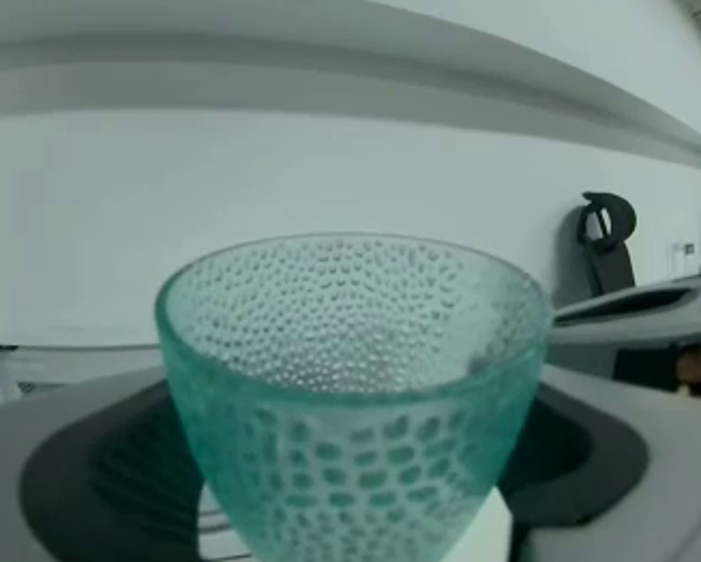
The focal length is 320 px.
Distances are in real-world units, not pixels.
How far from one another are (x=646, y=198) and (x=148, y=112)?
167.3cm

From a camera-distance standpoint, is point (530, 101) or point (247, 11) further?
point (530, 101)

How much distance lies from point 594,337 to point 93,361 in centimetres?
31.0

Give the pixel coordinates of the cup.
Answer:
[356,406]

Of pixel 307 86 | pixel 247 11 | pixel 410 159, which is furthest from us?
pixel 410 159

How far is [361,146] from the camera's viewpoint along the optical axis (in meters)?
0.565

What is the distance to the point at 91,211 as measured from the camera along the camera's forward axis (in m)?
0.419

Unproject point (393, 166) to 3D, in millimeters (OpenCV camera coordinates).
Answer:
(84, -220, 593)

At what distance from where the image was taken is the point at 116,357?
223 millimetres

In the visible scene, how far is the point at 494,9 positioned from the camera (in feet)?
1.578

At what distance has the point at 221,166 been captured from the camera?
0.484 m

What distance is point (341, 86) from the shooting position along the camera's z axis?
538 mm

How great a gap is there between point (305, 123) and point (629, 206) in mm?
930

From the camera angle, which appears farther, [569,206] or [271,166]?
[569,206]

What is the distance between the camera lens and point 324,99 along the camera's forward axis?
20.83 inches

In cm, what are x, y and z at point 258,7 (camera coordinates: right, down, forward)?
(-15.1, -42.1, 38.1)

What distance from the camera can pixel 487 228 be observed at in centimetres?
69.4

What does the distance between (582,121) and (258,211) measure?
1.036 meters
